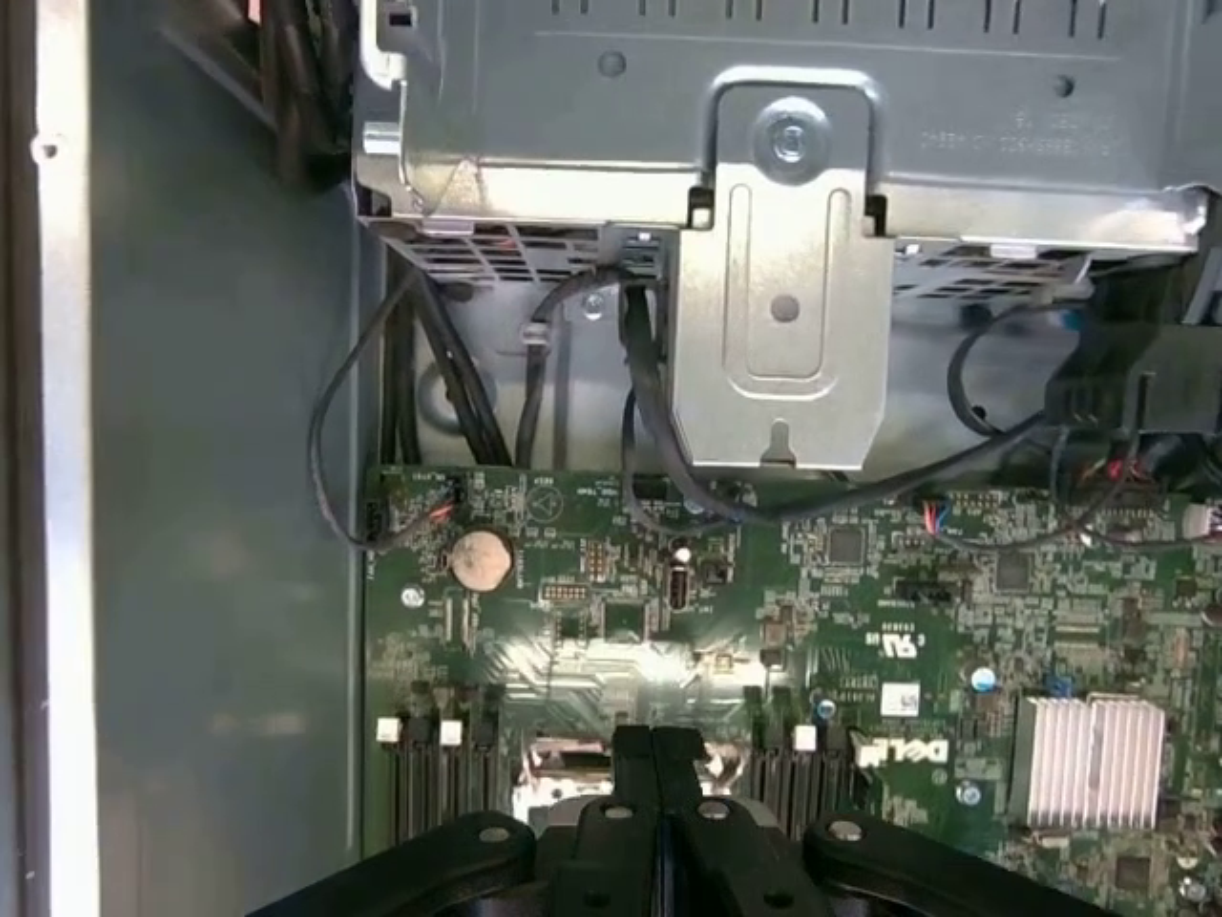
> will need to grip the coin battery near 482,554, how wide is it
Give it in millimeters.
23 millimeters.
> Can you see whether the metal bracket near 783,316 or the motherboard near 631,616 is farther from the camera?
The motherboard.
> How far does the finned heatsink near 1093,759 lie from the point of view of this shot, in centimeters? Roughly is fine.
25 centimeters.
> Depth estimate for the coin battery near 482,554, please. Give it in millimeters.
252 millimeters.
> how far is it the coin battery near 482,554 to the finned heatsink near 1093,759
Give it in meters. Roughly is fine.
0.22 meters.
